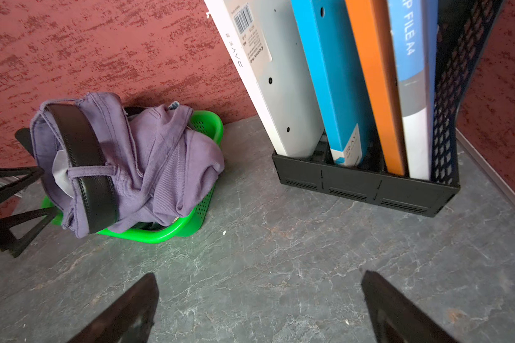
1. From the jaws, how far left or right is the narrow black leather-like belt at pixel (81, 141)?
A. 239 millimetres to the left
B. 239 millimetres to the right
A
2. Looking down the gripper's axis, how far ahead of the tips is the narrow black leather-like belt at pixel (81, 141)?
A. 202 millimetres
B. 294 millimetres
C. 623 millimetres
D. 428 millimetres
A
